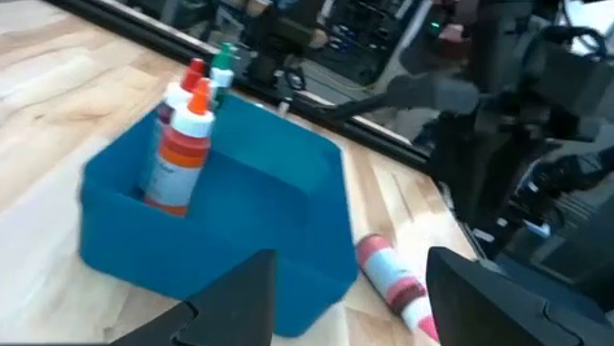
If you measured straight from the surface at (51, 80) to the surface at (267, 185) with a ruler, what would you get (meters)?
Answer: 0.258 meters
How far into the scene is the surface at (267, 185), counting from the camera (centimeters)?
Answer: 47.7 centimeters
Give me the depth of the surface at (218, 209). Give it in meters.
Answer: 0.397 meters
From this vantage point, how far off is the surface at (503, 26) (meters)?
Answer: 0.281 meters
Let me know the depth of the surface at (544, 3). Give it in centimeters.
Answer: 28.1 centimeters
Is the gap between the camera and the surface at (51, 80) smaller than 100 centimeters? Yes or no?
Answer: yes
